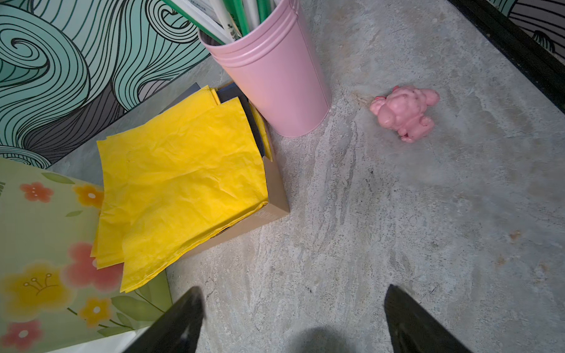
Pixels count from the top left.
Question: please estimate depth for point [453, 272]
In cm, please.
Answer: Estimated at 19.3 centimeters.

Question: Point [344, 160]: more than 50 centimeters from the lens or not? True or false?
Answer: false

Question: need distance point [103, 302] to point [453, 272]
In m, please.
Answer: My estimate is 0.372 meters.

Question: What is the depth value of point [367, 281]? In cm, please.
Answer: Point [367, 281] sits about 22.1 centimeters away.

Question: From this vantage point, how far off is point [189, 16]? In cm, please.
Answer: About 21.0 centimeters from the camera.

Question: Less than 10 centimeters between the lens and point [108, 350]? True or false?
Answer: false

